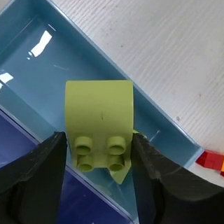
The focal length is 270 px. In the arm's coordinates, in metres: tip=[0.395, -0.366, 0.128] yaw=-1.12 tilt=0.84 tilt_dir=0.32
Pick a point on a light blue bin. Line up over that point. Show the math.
Light blue bin: at (21, 56)
Spot straight below the gripper: (96, 138)
Offset right in the image: about -0.054 m
Offset up in the image: about 0.058 m
Image right, in the arm's axes = (cos(yaw), sin(yaw)) = (cos(-1.12), sin(-1.12)) = (0.436, -0.900)
Image up, in the arm's axes = (-sin(yaw), cos(yaw)) = (0.900, 0.436)
Move = offset right * image right + offset up * image up = -0.054 * (0.436, -0.900) + 0.058 * (0.900, 0.436) = (0.029, 0.074) m
Target = tip + move = (0.395, -0.366) + (0.029, 0.074) = (0.424, -0.292) m
Length of the move = sqrt(0.029^2 + 0.074^2) = 0.079 m
Lined up to begin with (within 0.02 m)? 0.079 >= 0.02, so no
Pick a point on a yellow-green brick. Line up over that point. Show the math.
Yellow-green brick: at (99, 120)
Spot straight below the gripper: (96, 138)
Offset right in the image: about -0.001 m
Offset up in the image: about 0.012 m
Image right, in the arm's axes = (cos(yaw), sin(yaw)) = (cos(-1.12), sin(-1.12)) = (0.436, -0.900)
Image up, in the arm's axes = (-sin(yaw), cos(yaw)) = (0.900, 0.436)
Move = offset right * image right + offset up * image up = -0.001 * (0.436, -0.900) + 0.012 * (0.900, 0.436) = (0.010, 0.006) m
Target = tip + move = (0.395, -0.366) + (0.010, 0.006) = (0.405, -0.360) m
Length of the move = sqrt(0.010^2 + 0.006^2) = 0.012 m
Lined up to begin with (within 0.02 m)? 0.012 < 0.02, so yes
